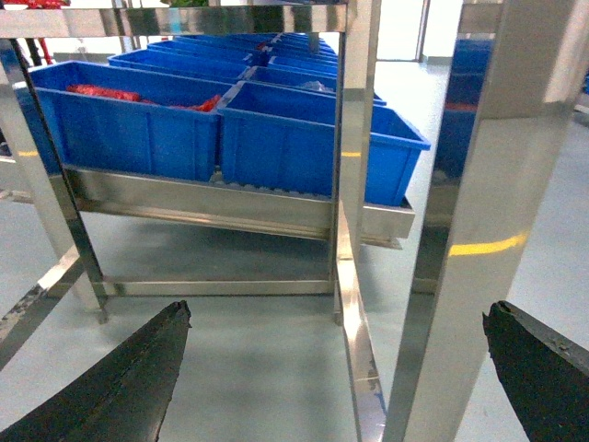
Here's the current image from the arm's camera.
Question: Please tell me the depth of pixel x=138, y=423 as seen from the camera. Use centimeters. Answer in JSON.
Answer: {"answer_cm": 7.6}

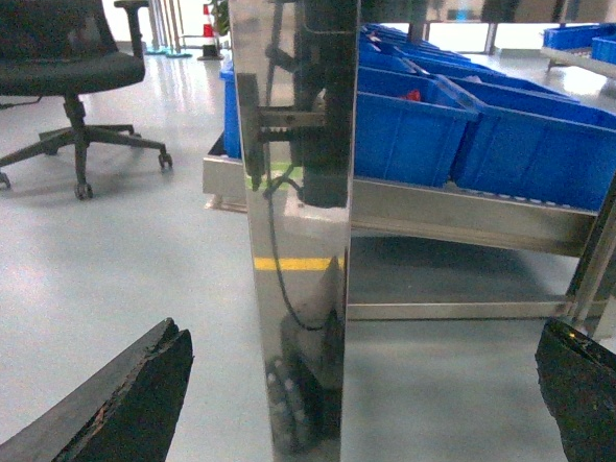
Question: Please tell me the depth of pixel x=405, y=143 as seen from the camera. Use centimeters. Answer in JSON.
Answer: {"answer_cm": 80.5}

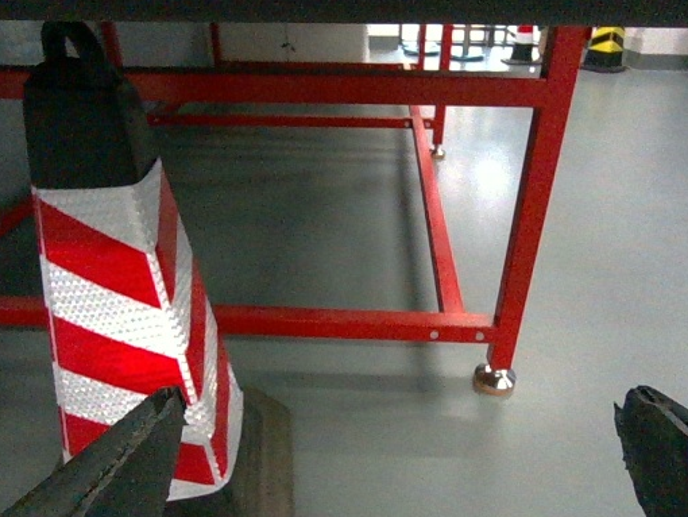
Question: Please tell me the depth of pixel x=242, y=446 as seen from the camera. Use centimeters. Answer in JSON.
Answer: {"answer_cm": 83.4}

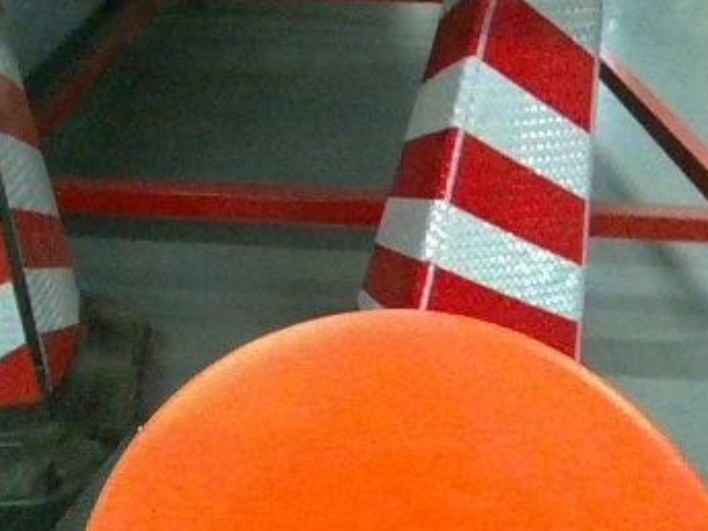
Question: Please tell me the depth of pixel x=184, y=455 as seen from the camera. Use centimeters. Answer in JSON.
Answer: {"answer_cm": 7.2}

